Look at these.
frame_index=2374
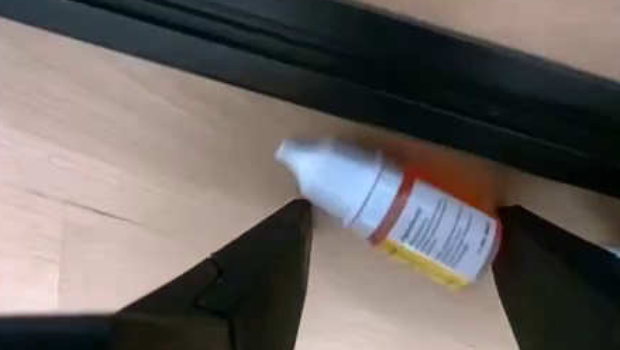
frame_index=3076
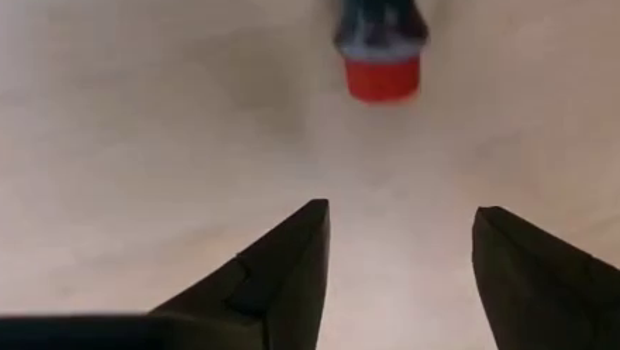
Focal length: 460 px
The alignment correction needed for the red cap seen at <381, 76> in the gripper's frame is 6 mm left and 35 mm up.
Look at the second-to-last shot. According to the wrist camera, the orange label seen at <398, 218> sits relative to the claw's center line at 10 mm up.
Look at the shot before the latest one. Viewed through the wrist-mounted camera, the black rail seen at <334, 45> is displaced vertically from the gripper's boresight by 42 mm up.
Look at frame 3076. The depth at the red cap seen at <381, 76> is 93 mm.
